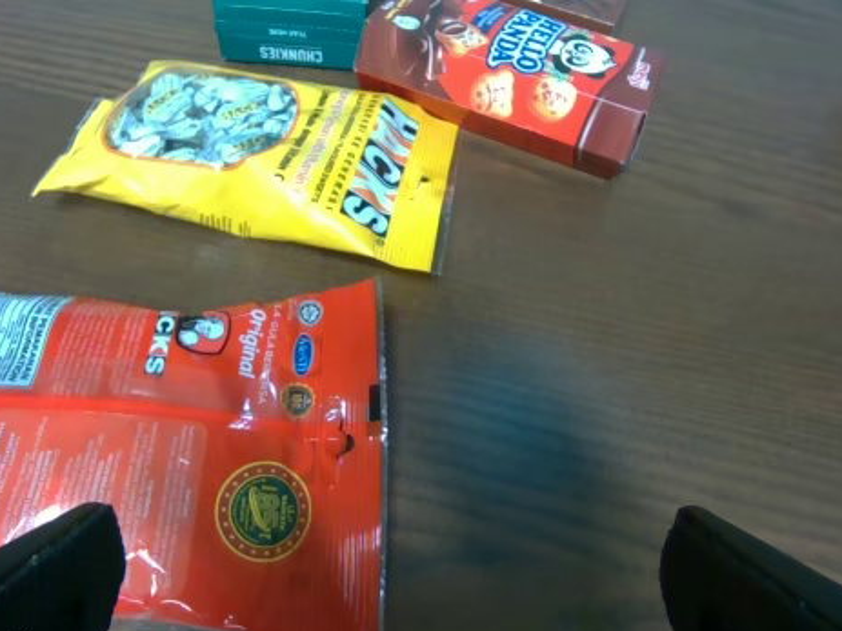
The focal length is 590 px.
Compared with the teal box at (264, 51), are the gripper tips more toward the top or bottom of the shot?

Bottom

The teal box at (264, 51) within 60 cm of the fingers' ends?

Yes

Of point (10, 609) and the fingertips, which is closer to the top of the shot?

The fingertips

